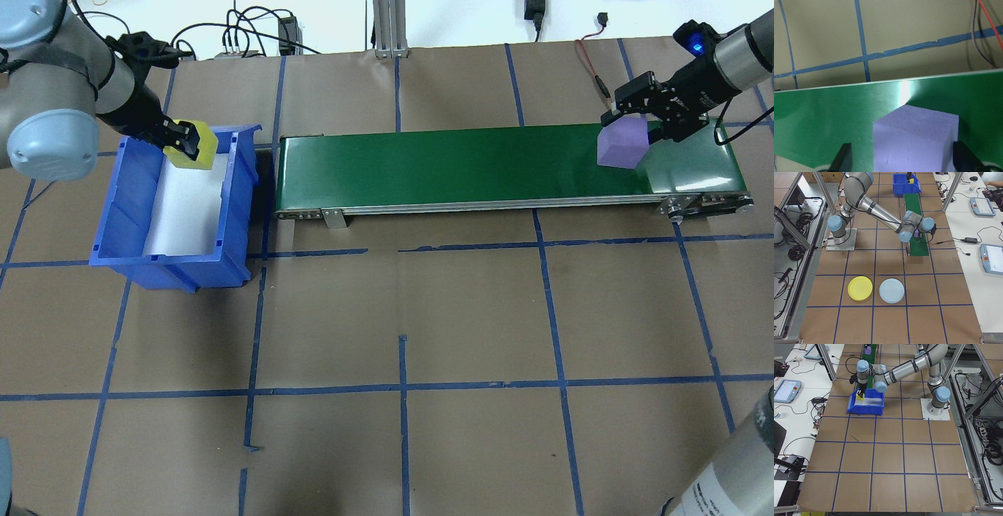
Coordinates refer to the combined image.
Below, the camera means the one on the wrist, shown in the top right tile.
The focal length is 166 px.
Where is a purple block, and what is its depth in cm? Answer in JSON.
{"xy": [917, 140], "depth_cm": 12.6}
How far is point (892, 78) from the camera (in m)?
0.271
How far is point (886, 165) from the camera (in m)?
0.147
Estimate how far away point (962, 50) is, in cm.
20.9
